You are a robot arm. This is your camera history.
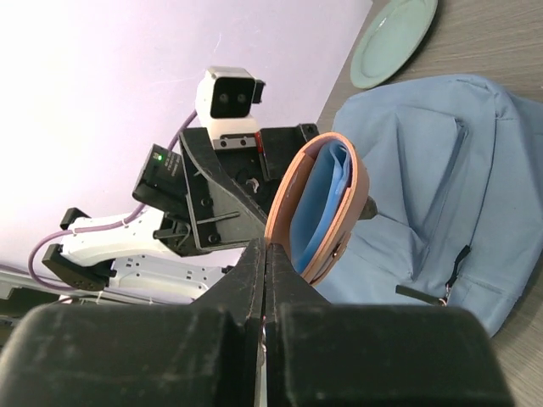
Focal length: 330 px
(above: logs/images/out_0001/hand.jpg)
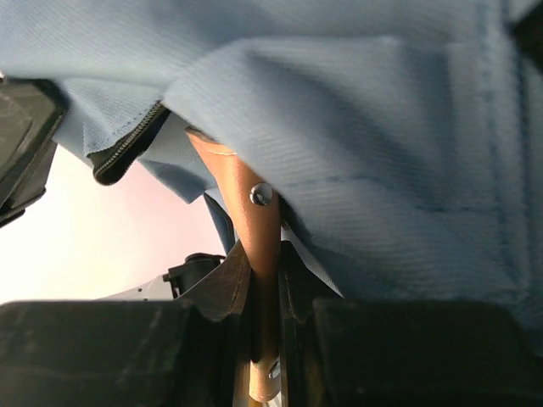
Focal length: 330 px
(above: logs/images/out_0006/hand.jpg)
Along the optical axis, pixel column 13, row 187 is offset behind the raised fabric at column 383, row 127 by 0.051 m.
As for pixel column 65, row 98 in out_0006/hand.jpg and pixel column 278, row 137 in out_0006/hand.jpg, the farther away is pixel column 65, row 98 in out_0006/hand.jpg.
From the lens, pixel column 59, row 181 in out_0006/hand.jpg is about 0.656 m away.
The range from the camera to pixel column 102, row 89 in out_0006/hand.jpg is 0.112 m.
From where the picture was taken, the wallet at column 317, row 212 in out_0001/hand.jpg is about 0.142 m away.
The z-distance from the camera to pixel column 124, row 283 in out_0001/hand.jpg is 0.545 m.
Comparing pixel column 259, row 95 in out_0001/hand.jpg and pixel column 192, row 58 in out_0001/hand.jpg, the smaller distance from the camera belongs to pixel column 259, row 95 in out_0001/hand.jpg.
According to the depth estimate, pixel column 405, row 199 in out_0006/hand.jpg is 0.094 m from the camera.
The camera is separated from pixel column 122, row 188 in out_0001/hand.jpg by 0.822 m.
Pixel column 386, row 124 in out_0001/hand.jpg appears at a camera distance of 0.421 m.
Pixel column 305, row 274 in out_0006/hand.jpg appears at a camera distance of 0.098 m.
